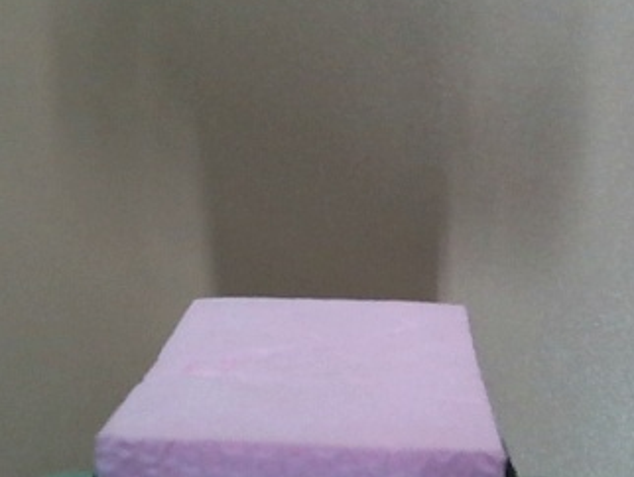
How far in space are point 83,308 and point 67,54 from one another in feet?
0.249

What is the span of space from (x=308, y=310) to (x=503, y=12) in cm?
9.3

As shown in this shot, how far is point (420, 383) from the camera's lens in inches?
5.11

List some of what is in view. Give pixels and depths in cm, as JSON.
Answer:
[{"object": "pink block", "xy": [314, 422], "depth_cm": 11.8}]

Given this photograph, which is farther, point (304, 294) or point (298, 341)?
point (304, 294)

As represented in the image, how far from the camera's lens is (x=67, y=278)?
238 mm

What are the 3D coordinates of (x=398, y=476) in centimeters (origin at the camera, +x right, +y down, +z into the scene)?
(1.2, 3.4, 11.2)

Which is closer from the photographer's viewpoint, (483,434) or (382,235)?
(483,434)

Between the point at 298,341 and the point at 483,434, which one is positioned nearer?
the point at 483,434

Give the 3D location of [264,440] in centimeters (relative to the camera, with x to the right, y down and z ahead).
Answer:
(-0.7, 2.9, 11.3)

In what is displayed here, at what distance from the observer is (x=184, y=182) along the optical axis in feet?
0.728

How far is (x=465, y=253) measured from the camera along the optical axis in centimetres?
20.3

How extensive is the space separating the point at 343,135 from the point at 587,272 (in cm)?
7.4

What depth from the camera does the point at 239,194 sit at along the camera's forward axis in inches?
8.59

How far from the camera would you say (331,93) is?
0.206m

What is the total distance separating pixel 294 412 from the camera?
12.0 centimetres

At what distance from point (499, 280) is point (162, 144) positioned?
0.102 m

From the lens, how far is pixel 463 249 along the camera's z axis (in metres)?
0.203
